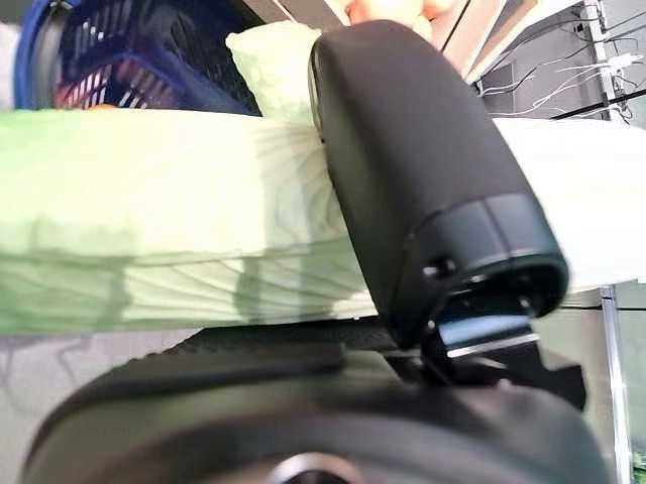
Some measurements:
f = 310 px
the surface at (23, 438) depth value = 41 cm
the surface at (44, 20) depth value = 30 cm
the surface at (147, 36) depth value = 39 cm
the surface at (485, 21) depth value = 41 cm
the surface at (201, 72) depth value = 44 cm
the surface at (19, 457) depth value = 40 cm
